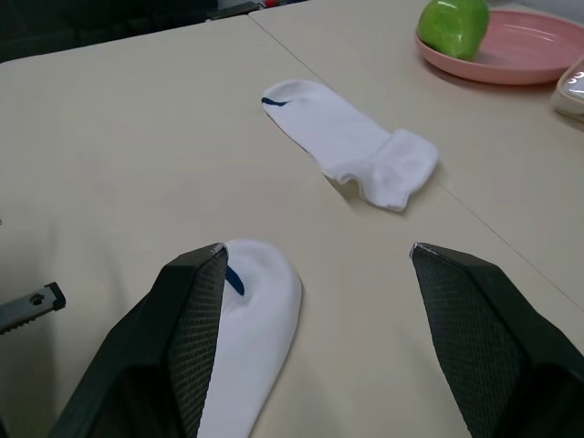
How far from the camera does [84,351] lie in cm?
19.5

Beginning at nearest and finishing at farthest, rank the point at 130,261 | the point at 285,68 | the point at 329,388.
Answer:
the point at 329,388 → the point at 130,261 → the point at 285,68

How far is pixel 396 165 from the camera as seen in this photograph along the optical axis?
28.7 centimetres

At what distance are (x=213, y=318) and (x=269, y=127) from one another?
0.287 metres

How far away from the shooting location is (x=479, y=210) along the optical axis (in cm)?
25.9

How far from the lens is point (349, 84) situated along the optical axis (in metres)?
0.403

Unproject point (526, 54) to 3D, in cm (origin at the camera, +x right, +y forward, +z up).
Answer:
(28.7, 42.9, 19.9)

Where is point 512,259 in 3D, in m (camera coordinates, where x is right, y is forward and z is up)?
(0.142, 0.227, -0.027)

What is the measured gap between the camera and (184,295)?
0.068 meters

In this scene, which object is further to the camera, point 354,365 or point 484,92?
point 484,92

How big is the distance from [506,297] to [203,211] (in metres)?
0.230

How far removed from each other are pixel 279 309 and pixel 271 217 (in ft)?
0.251

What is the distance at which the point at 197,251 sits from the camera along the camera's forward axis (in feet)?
0.318

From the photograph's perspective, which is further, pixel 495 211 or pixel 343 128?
pixel 343 128

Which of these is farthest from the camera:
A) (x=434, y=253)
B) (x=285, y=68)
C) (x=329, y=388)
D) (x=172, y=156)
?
(x=285, y=68)

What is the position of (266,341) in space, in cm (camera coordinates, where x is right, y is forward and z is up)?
(-1.3, 19.5, -6.8)

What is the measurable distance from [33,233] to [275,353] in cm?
20.6

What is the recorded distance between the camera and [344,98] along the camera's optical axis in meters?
0.380

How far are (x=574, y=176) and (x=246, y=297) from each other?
0.274 metres

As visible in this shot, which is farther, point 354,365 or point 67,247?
point 67,247

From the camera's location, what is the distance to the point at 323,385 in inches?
7.03

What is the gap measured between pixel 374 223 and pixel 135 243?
0.169m

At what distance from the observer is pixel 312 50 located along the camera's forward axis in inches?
18.84
